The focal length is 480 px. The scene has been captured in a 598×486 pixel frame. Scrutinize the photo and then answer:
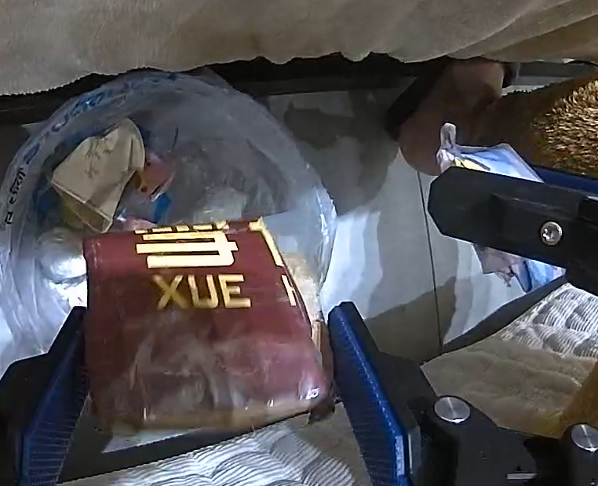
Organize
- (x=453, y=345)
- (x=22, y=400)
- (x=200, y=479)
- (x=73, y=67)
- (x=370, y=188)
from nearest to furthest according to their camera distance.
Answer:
(x=22, y=400)
(x=73, y=67)
(x=200, y=479)
(x=370, y=188)
(x=453, y=345)

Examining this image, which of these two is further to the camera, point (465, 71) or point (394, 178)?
point (394, 178)

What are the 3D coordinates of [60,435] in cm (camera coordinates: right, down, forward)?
(-4.4, 3.9, 8.1)

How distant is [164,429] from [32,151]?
0.849 ft

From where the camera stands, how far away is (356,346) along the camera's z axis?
4.10 inches

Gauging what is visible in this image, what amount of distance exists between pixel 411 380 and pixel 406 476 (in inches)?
0.92

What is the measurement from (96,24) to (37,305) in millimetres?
313

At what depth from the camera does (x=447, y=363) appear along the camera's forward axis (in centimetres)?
46.6

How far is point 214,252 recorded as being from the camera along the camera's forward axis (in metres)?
0.114

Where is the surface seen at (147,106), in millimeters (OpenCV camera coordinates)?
(-118, -108, 360)

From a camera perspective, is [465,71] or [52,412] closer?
[52,412]

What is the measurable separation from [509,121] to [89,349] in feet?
1.258

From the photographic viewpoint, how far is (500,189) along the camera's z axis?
0.118m

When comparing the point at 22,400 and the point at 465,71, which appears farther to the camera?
the point at 465,71

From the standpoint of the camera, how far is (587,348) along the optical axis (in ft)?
1.256

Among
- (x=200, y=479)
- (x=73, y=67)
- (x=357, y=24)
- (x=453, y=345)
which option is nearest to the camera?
(x=73, y=67)

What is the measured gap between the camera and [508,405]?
0.347 metres

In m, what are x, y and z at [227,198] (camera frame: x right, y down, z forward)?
(-0.069, -0.043, 0.467)

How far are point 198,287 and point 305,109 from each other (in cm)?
44.9

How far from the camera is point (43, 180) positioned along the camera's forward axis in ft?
1.175

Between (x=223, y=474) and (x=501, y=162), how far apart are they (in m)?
0.308

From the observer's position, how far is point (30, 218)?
340 mm

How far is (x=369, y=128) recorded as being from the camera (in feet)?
1.853
